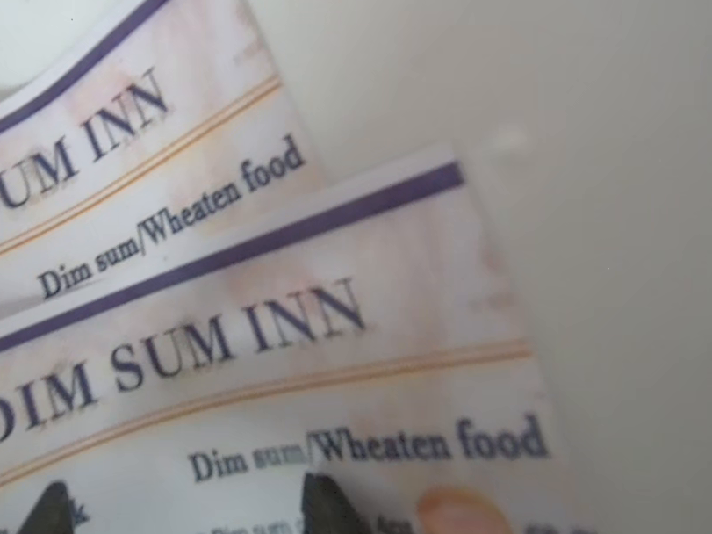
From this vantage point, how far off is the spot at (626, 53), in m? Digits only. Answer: 0.075
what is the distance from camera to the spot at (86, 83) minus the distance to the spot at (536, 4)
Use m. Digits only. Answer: 0.023
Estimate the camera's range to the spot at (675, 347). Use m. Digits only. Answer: 0.082
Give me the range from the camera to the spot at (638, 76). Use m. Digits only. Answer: 0.075
